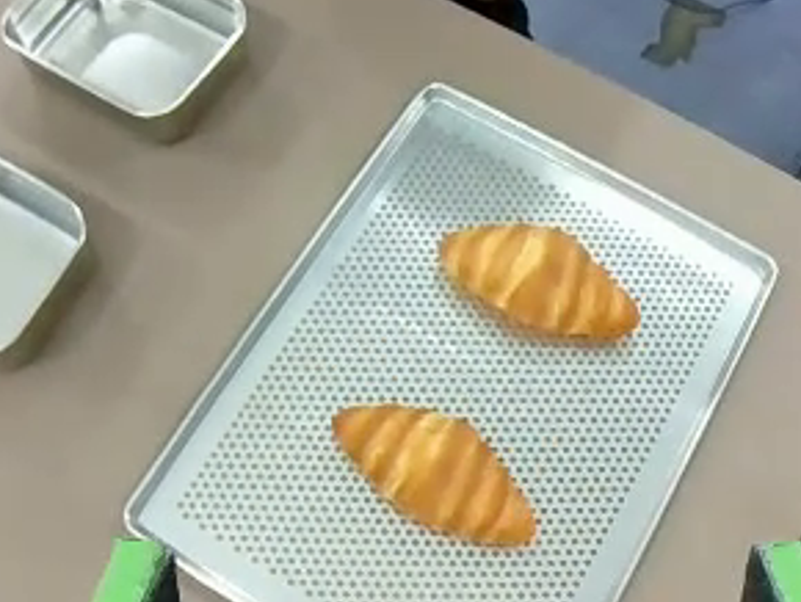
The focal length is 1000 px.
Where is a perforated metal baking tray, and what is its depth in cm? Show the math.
Location: (672, 285)
Edges: (269, 301), (658, 523)
Size in the image = √((658 − 269)² + (523 − 301)²) = 448 px
Real size ≈ 30.9 cm
Depth = focal length × real size / size in the image = 1000 × 30.9 / 448 = 69.0 cm
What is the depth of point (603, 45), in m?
1.911
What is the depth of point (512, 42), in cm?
80.2
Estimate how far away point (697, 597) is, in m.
0.634
